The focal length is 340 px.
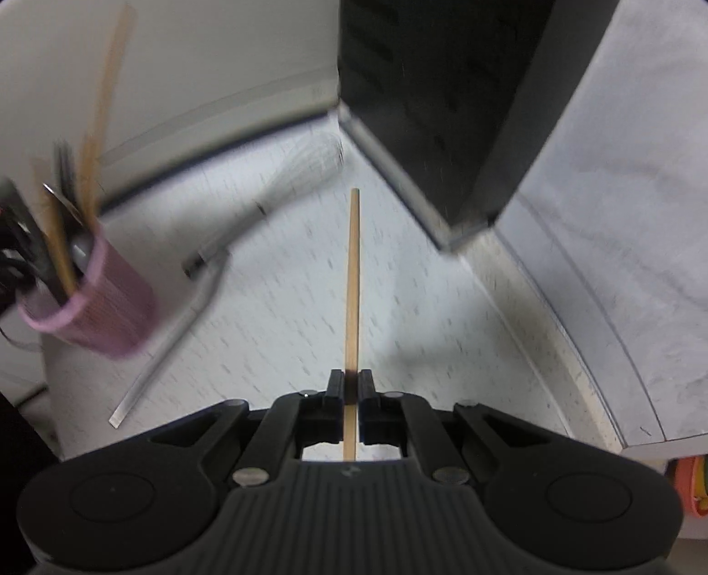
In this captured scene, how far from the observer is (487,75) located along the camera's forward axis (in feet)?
0.436

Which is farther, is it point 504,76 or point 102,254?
point 102,254

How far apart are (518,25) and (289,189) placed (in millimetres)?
262

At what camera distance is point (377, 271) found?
291 millimetres

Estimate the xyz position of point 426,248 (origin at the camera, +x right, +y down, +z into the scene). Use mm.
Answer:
(65, -35, 302)

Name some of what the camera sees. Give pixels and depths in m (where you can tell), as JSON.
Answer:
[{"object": "wire whisk", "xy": [307, 159]}, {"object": "black knife block", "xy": [449, 104], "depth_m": 0.168}, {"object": "holder", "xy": [111, 309], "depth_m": 0.195}, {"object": "single wooden chopstick", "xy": [353, 282]}, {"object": "flat metal utensil", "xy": [175, 332], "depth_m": 0.260}]

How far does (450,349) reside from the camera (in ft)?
0.864

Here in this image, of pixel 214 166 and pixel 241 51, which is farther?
pixel 214 166

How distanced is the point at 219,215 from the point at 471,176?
0.776 feet

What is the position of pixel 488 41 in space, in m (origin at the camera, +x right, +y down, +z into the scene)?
(0.062, -0.114, 0.119)

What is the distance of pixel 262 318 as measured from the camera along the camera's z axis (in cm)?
26.9

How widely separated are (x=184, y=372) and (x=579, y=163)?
0.314m

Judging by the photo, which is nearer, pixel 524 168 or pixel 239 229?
pixel 524 168

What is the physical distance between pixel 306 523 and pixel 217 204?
1.063 ft

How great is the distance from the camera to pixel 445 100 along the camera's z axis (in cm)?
16.9

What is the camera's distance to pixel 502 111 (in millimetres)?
139

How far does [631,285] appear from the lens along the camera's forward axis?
0.155 m

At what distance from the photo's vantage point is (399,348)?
10.36 inches
